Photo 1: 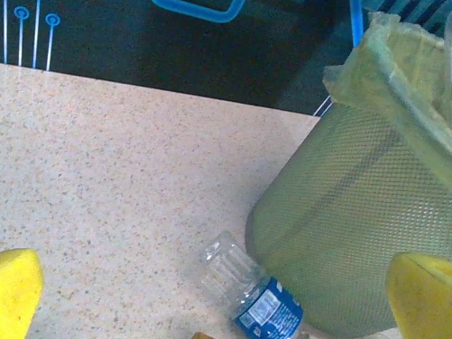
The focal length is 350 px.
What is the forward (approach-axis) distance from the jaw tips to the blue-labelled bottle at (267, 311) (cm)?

About 16.3 centimetres along the axis.

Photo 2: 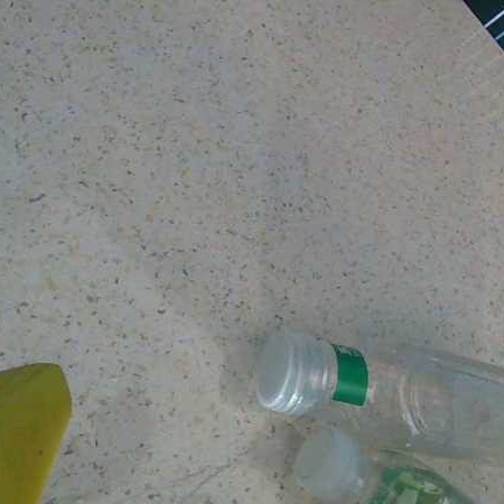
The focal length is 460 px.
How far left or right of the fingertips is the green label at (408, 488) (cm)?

I'd say 6.1 centimetres right.

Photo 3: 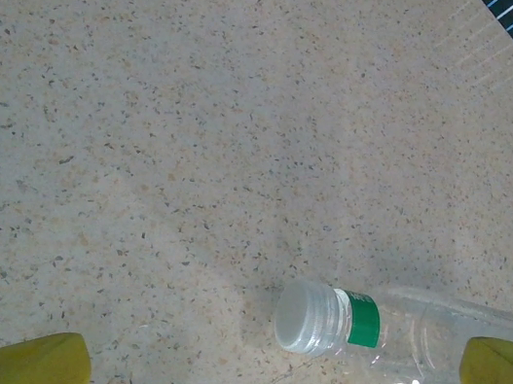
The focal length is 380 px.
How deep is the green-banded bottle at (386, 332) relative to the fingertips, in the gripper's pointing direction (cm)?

Around 9.1 centimetres forward.

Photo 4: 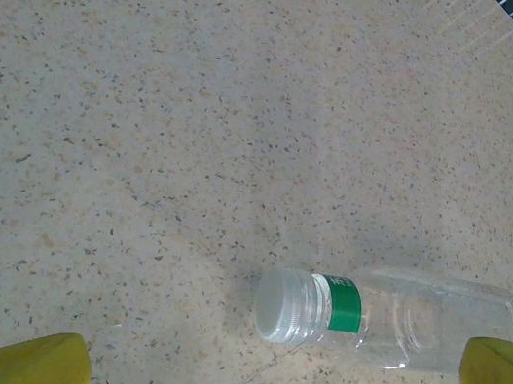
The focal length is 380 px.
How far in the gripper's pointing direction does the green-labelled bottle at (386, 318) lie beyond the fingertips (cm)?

That'd be 9.0 centimetres.

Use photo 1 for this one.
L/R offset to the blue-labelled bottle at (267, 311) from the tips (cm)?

Probably 5.4 centimetres right.

